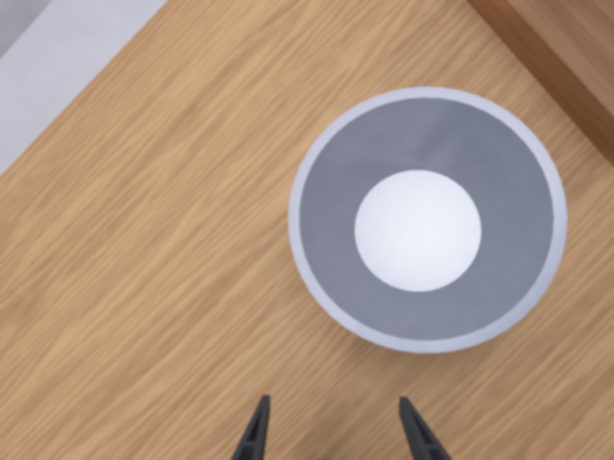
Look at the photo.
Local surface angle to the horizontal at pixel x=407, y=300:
56°
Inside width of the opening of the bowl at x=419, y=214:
9.6 cm
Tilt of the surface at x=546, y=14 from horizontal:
0°
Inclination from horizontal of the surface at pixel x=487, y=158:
62°
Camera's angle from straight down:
14°
